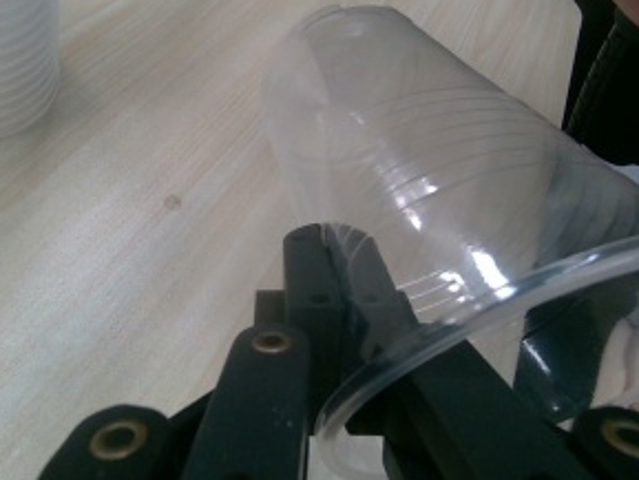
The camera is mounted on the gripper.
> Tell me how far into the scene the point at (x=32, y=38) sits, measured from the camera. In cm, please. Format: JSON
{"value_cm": 13.9}
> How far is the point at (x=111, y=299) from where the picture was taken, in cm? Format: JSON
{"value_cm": 14.8}
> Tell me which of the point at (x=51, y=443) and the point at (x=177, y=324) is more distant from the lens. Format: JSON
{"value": "point at (x=177, y=324)"}
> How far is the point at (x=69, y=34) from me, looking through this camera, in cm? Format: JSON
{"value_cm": 18.8}
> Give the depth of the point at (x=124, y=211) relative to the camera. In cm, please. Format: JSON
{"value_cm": 16.4}
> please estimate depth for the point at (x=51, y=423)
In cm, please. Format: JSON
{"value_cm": 12.6}
